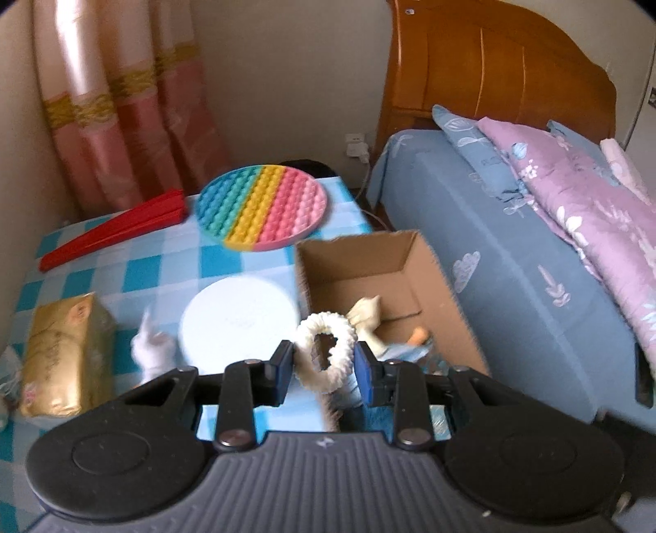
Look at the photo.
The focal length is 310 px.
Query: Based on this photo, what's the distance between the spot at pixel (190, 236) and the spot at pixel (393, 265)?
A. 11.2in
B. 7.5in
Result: A
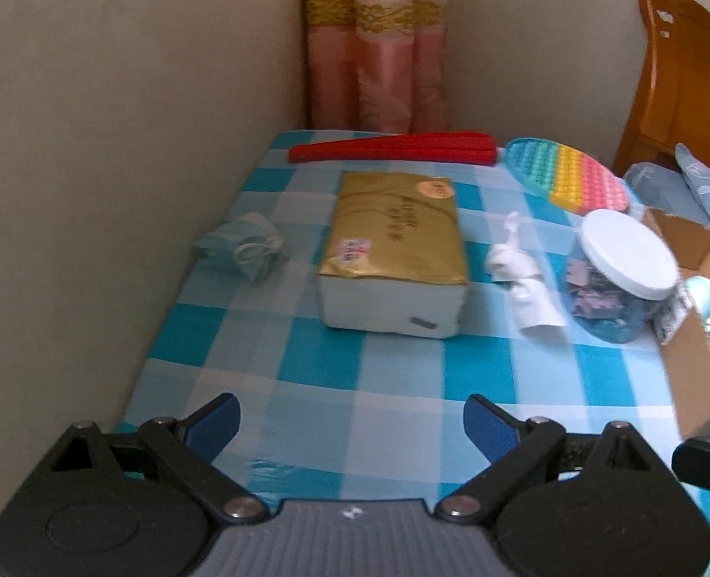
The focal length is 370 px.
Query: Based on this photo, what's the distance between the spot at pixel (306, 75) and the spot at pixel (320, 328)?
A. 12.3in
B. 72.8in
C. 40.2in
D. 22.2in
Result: D
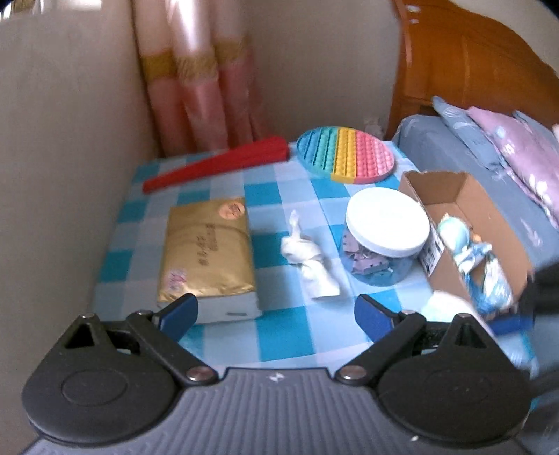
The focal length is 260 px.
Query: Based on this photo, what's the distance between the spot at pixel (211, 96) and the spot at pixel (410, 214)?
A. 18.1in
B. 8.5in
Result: A
